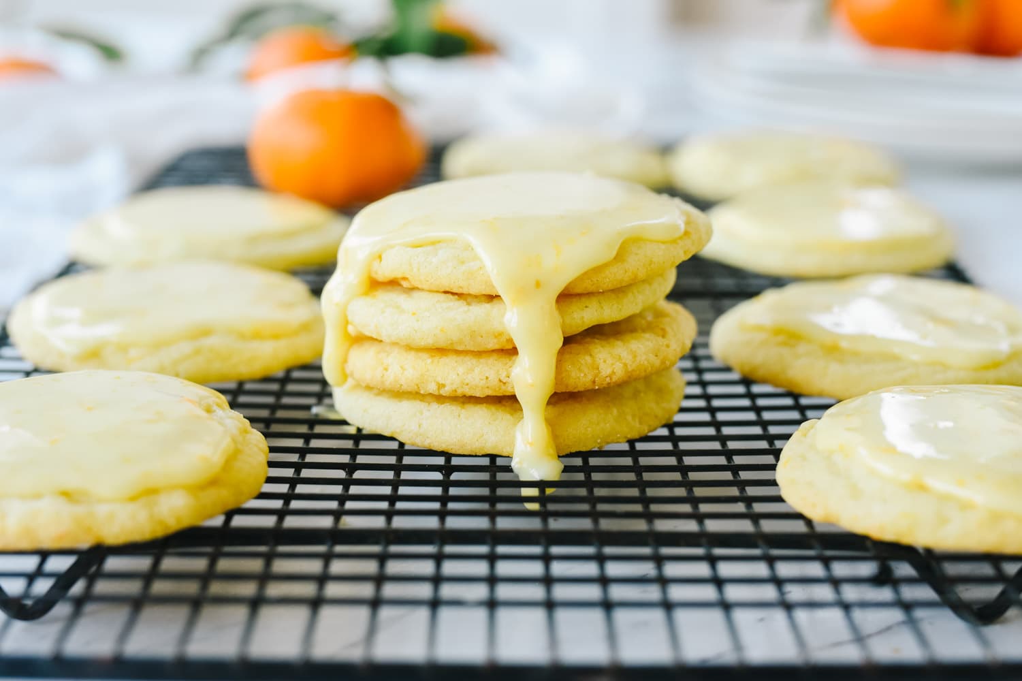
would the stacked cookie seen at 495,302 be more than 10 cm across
No
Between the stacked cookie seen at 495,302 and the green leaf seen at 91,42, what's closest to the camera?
stacked cookie
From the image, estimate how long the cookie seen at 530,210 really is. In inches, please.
3.0
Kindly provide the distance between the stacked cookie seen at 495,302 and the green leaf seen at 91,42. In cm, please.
33.8
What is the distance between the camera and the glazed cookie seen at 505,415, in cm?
34.3
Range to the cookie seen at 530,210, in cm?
34.5
